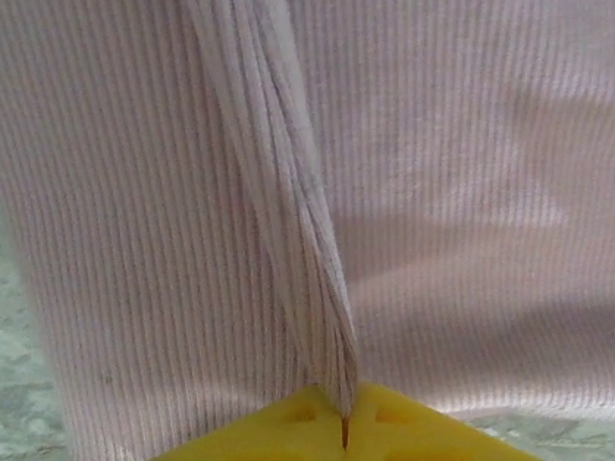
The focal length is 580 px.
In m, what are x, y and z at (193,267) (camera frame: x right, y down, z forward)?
(-0.021, 0.007, 0.107)

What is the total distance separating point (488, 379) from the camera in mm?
117

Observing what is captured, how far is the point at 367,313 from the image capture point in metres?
0.115

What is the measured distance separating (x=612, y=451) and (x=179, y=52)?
14.6 centimetres

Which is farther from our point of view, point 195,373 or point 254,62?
point 195,373

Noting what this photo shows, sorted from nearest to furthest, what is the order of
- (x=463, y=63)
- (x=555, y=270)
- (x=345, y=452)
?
(x=345, y=452)
(x=463, y=63)
(x=555, y=270)

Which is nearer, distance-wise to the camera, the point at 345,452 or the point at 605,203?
the point at 345,452

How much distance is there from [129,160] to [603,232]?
0.089m

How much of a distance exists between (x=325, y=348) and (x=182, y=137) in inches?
1.65

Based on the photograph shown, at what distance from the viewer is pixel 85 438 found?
0.128 meters

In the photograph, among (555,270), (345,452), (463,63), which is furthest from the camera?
(555,270)

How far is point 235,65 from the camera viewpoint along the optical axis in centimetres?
8.3

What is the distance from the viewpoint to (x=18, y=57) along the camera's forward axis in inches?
3.55

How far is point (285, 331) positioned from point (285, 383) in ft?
0.041

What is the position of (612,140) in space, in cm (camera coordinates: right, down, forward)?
(5.5, -1.6, 9.9)

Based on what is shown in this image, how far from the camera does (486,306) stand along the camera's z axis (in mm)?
116

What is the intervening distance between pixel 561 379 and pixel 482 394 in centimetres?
1.6

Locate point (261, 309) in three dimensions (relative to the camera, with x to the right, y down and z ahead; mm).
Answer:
(-8, 15, 111)

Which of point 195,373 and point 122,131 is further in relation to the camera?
point 195,373

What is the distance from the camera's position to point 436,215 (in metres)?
0.104

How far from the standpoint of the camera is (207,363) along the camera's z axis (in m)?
0.116

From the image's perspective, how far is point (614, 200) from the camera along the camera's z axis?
0.347 feet

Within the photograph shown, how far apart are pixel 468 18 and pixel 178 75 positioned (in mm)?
47
